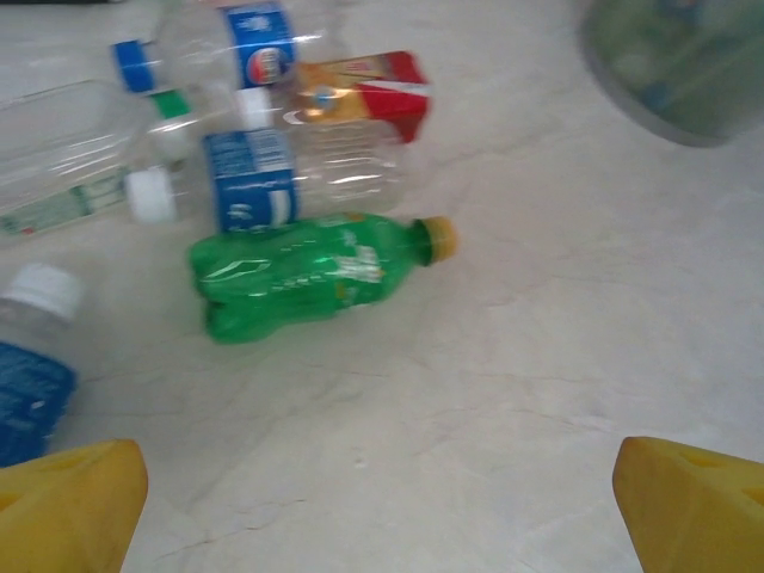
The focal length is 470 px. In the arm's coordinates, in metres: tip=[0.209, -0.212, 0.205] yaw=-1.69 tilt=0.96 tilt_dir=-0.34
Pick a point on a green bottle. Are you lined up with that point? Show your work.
Green bottle: pixel (305, 275)
Going straight down, the gripper lands at: (273, 505)
Error right in the picture ≈ 0.000 m
Error up in the picture ≈ 0.108 m
Picture right, in the arm's axes = (cos(yaw), sin(yaw)) = (cos(-1.69), sin(-1.69)) = (-0.119, -0.993)
Picture up, in the arm's axes = (-sin(yaw), cos(yaw)) = (0.993, -0.119)
Move = error right · picture right + error up · picture up = 0.000 · (-0.119, -0.993) + 0.108 · (0.993, -0.119) = (0.107, -0.013) m
Target = tip + move = (0.209, -0.212) + (0.107, -0.013) = (0.316, -0.225) m
Length of the move = √(0.107² + (-0.013)²) = 0.108 m
Lined up (within 0.02 m)? 0.108 ≥ 0.02, so no
